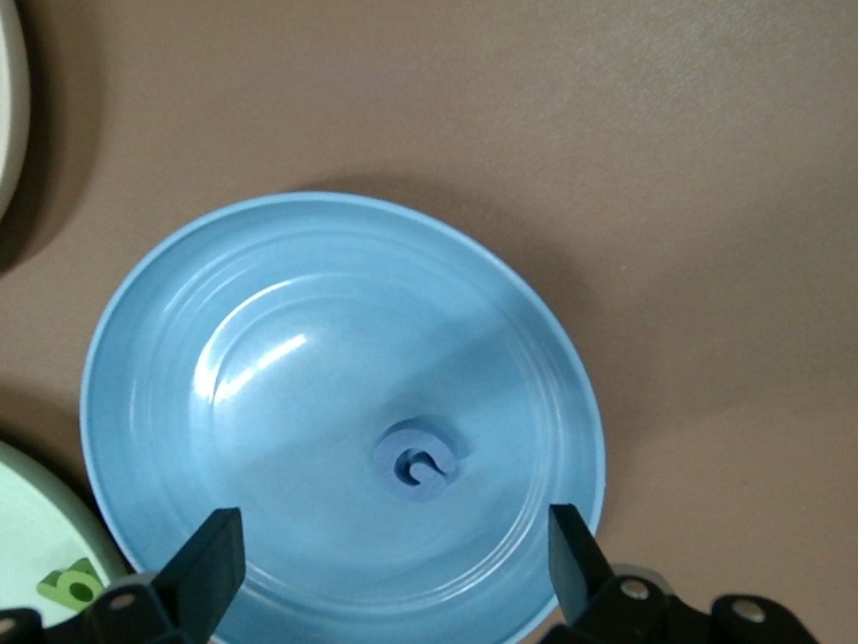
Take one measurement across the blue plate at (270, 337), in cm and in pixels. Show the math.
Real span ≈ 19.6 cm
Edges: (81, 418), (599, 418)
Apparent span = 599 - 81 = 518 px
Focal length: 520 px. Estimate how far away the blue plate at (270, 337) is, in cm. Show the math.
Distance from the camera = focal length × real span / apparent span = 520 × 19.6 / 518 = 19.7 cm
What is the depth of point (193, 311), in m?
0.202
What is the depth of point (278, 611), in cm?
22.6
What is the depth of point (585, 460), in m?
0.180
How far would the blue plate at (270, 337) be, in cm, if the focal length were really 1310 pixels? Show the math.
Distance from the camera = focal length × real span / apparent span = 1310 × 19.6 / 518 = 49.6 cm
